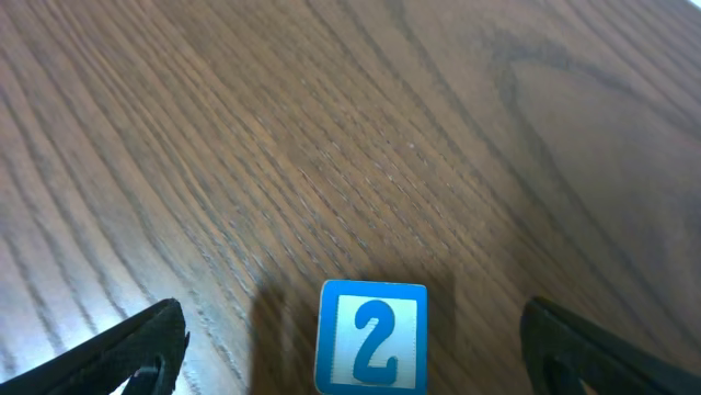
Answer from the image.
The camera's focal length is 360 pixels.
Q1. I need the distance between the fingertips and the blue-lettered block. In mm, please. Roughly is fine.
A1. 8 millimetres

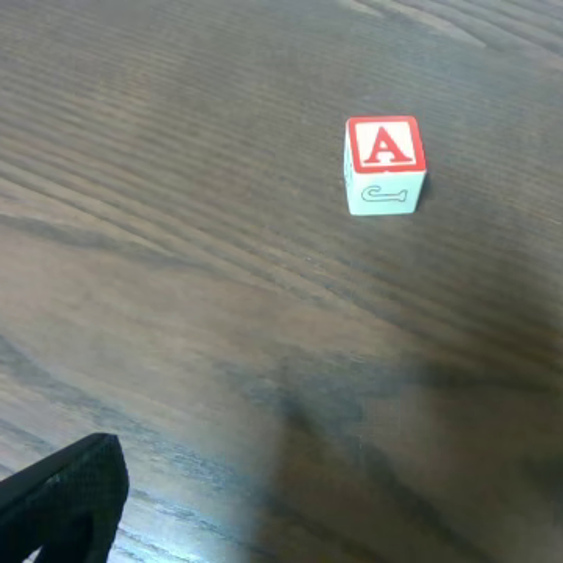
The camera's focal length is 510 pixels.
Q2. I need the distance between the fingertips and the white block at (x=383, y=154).
[A] 79 millimetres
[B] 140 millimetres
A2. [B]

